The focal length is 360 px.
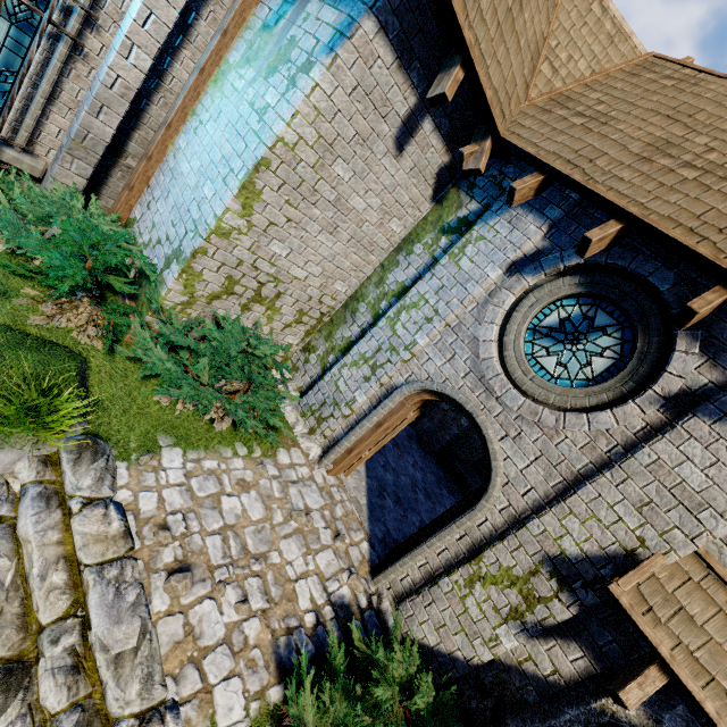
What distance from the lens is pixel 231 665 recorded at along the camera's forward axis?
12.2 feet

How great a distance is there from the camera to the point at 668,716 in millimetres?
3615

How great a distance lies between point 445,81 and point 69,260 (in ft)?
17.7

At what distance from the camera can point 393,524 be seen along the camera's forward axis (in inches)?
278

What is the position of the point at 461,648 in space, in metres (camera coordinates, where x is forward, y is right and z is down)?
(4.69, 1.27, 3.67)

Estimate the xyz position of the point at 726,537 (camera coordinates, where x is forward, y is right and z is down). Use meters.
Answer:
(3.72, 3.72, 1.79)

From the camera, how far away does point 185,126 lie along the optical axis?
20.6ft

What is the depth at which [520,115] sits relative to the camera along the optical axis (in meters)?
5.86

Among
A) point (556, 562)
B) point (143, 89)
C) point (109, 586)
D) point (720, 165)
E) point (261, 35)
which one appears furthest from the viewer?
point (143, 89)

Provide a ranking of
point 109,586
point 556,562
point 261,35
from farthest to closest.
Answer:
1. point 261,35
2. point 556,562
3. point 109,586

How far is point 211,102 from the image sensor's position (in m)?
5.86

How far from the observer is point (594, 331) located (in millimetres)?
4910

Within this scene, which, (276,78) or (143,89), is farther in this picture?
(143,89)

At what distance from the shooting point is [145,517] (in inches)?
166

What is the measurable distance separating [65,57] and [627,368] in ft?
28.9

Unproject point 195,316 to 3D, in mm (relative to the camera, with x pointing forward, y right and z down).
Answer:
(5984, -2758, -776)

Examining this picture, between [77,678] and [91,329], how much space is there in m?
4.17

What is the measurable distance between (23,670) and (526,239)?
725 cm

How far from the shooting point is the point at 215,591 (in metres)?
4.11

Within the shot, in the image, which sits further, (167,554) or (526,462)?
(526,462)

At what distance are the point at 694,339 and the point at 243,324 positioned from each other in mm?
6251

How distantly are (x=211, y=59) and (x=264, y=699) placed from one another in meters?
8.70

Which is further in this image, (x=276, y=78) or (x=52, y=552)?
(x=276, y=78)
